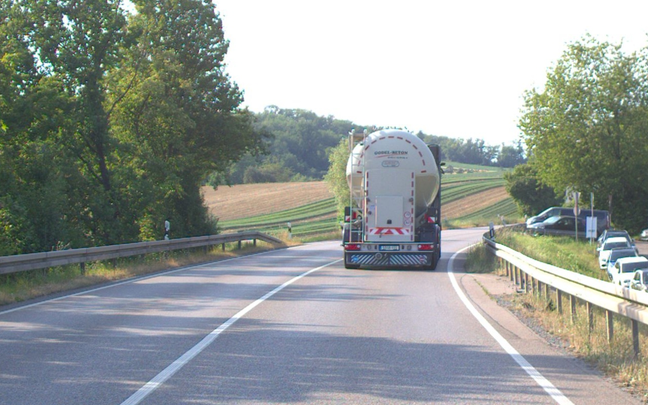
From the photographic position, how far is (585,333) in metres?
23.2

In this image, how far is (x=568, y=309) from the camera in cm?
2765

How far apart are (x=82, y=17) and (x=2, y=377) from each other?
41112 mm

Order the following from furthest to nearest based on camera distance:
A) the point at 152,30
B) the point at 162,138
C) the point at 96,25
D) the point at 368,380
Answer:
the point at 162,138 > the point at 152,30 > the point at 96,25 > the point at 368,380

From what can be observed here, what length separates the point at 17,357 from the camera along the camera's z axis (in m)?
19.3

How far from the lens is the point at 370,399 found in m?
15.3

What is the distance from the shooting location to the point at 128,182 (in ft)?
194

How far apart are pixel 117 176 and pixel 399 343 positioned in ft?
127

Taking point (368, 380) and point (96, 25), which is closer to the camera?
point (368, 380)

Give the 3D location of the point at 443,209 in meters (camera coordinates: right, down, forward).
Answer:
(3.44, 0.19, 50.34)

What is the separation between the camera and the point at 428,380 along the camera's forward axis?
17174mm

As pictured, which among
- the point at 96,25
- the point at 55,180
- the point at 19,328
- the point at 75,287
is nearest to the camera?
the point at 19,328

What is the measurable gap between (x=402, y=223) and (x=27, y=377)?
2951 centimetres

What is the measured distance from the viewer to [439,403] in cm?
1505

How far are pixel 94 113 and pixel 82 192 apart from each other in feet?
10.4

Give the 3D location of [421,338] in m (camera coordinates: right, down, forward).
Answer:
(1.29, 1.78, 23.02)

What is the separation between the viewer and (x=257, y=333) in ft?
77.8

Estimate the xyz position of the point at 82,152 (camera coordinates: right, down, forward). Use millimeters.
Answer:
(-7631, -1559, 55572)

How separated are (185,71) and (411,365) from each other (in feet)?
156

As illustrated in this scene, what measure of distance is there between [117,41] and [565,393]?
45.6 meters

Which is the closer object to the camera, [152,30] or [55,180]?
[55,180]

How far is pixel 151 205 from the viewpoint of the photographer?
60.1m

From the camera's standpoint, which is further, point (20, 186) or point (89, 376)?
point (20, 186)
